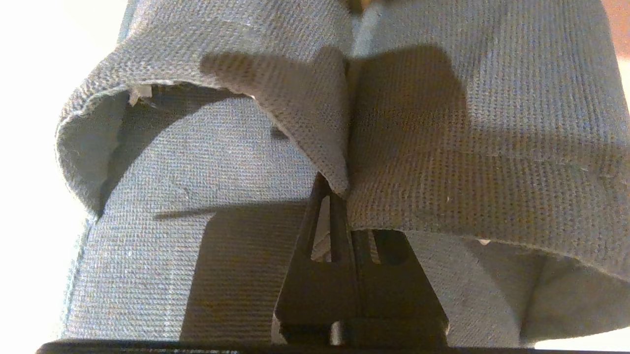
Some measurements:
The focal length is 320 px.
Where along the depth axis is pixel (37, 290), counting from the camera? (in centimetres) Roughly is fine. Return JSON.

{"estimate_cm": 22}

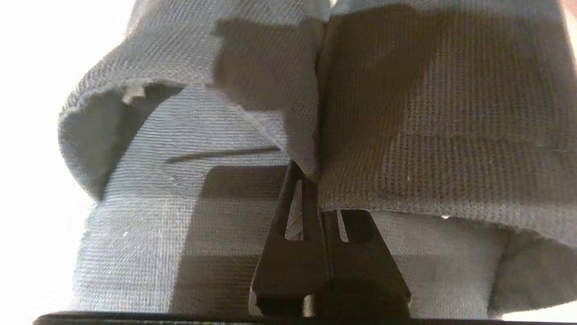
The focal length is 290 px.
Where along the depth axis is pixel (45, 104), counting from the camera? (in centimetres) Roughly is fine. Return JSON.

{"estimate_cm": 24}

